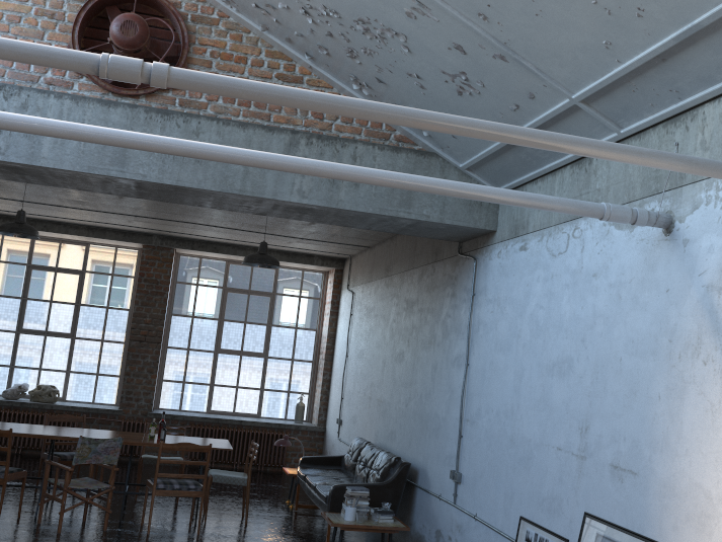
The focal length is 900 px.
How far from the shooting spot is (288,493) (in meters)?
13.7

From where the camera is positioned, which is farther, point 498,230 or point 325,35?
point 498,230

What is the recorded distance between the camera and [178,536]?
32.8 feet

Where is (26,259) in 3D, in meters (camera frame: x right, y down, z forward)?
(-5.96, -0.21, 16.40)

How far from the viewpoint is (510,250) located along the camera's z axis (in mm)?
8111

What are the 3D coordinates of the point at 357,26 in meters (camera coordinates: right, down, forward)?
(-0.02, -1.91, 6.95)

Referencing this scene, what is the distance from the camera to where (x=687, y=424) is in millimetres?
5007

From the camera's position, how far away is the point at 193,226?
47.1ft

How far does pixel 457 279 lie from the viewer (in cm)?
963

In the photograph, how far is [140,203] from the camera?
12.5 metres

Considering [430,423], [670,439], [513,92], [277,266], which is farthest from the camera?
[277,266]

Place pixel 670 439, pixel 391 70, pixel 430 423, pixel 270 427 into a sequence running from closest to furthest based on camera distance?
pixel 670 439 → pixel 391 70 → pixel 430 423 → pixel 270 427

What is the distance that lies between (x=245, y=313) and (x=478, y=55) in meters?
11.4

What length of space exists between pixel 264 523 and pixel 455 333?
3.67 meters

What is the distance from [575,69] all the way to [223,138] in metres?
3.55

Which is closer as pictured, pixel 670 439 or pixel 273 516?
pixel 670 439

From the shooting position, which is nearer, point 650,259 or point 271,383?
point 650,259

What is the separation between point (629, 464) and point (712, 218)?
1656 millimetres

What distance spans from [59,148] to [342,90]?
2.56 meters

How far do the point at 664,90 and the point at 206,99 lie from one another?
4360mm

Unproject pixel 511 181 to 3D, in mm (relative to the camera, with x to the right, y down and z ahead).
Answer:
(1381, -815, 8132)

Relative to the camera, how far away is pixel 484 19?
5.77 m

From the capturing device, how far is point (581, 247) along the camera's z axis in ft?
21.8
